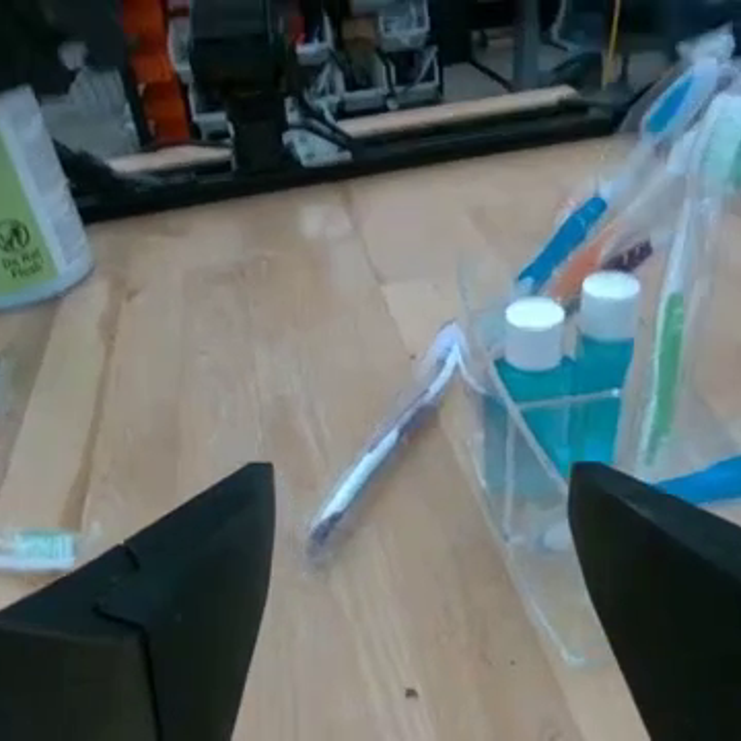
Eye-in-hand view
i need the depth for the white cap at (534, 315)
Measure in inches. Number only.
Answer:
10
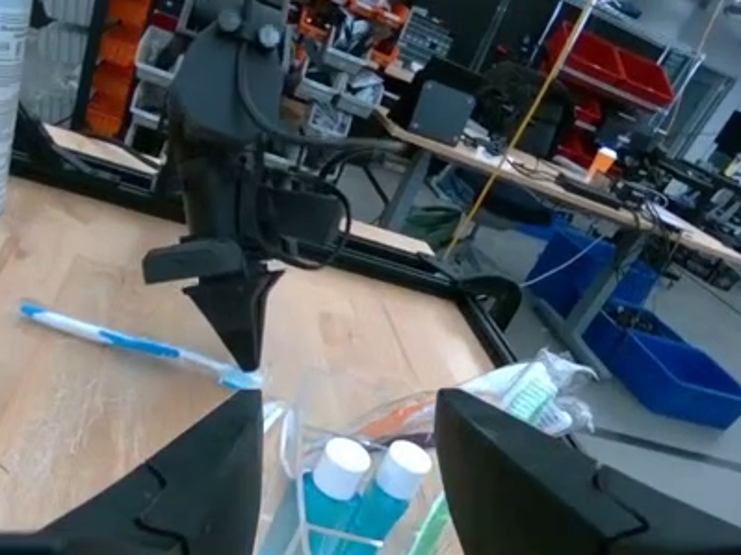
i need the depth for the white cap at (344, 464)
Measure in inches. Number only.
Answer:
11
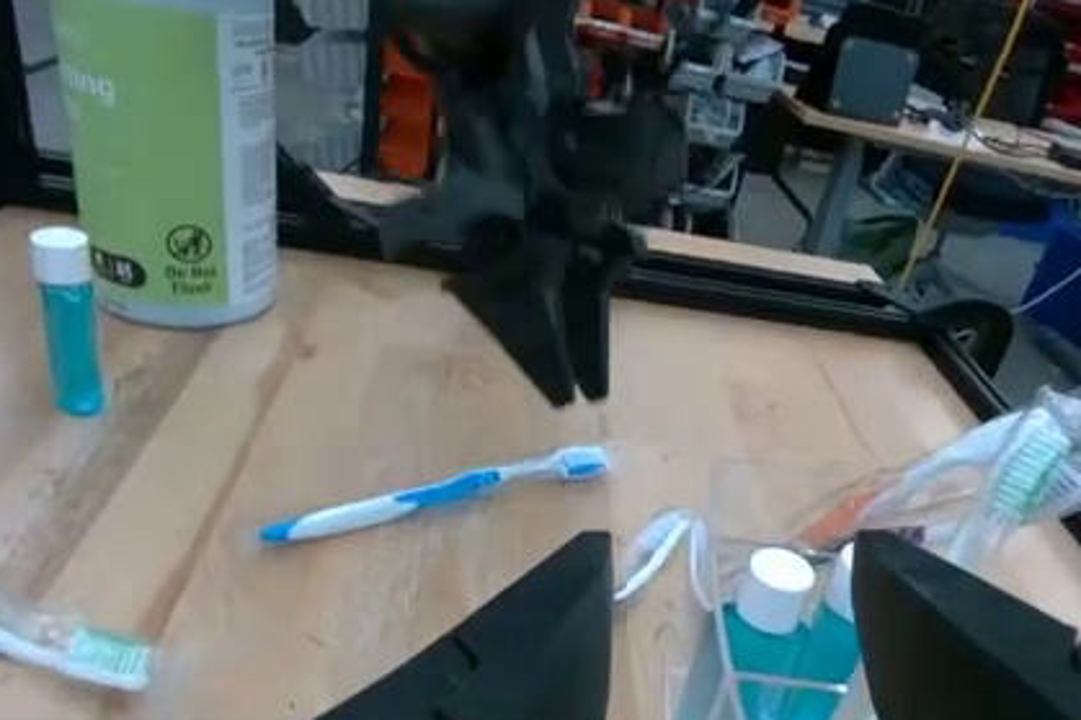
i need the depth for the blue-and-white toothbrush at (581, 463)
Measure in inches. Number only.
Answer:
18
